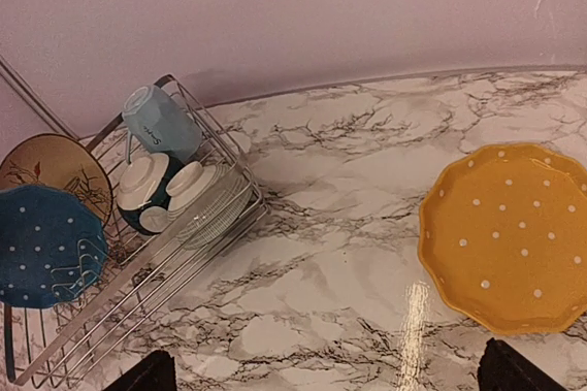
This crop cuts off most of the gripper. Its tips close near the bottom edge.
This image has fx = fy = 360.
lateral correction for the blue dotted plate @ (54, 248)	left
